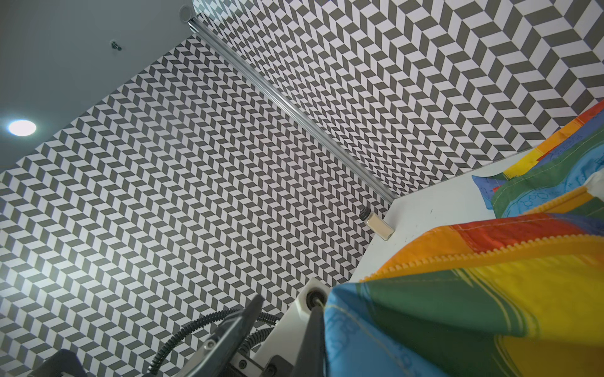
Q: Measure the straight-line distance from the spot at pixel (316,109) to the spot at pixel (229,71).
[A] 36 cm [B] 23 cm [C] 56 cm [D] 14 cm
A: [A] 36 cm
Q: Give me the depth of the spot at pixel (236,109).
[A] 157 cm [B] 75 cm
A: [B] 75 cm
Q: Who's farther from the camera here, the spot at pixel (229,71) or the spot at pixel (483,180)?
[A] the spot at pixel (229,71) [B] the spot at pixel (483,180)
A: [A] the spot at pixel (229,71)
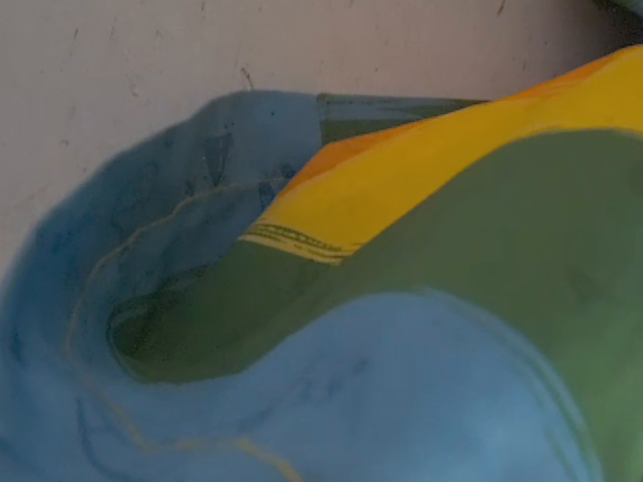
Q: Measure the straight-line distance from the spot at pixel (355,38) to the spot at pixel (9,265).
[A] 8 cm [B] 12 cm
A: [B] 12 cm
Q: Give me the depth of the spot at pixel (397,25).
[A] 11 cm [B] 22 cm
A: [B] 22 cm
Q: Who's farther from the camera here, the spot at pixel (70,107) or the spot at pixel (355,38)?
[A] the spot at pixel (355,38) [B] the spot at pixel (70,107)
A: [A] the spot at pixel (355,38)
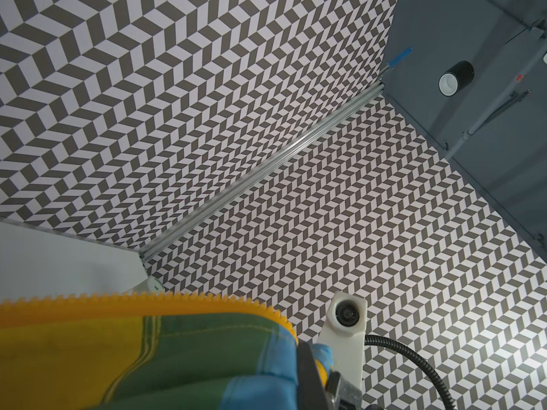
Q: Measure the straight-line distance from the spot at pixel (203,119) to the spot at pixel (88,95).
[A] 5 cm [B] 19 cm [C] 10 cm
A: [B] 19 cm
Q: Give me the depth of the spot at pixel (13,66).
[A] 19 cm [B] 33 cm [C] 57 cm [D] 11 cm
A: [B] 33 cm
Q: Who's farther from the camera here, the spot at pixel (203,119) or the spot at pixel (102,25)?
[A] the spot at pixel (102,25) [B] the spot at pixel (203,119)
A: [B] the spot at pixel (203,119)
